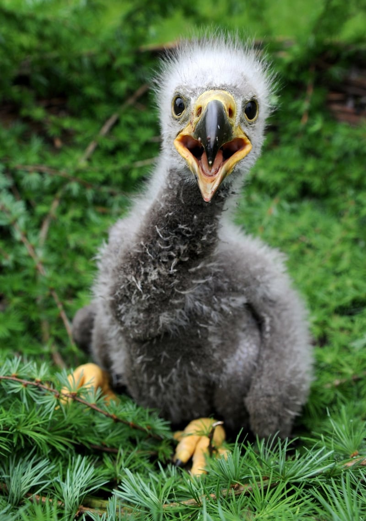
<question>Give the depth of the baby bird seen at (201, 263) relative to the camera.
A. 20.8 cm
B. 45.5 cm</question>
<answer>B.</answer>
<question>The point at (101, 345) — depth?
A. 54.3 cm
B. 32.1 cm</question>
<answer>A.</answer>
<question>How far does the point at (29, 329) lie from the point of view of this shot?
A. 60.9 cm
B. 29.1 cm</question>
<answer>A.</answer>
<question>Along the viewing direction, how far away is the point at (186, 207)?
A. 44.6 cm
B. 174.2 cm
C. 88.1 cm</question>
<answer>A.</answer>
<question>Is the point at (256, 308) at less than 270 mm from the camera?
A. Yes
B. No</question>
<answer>B.</answer>
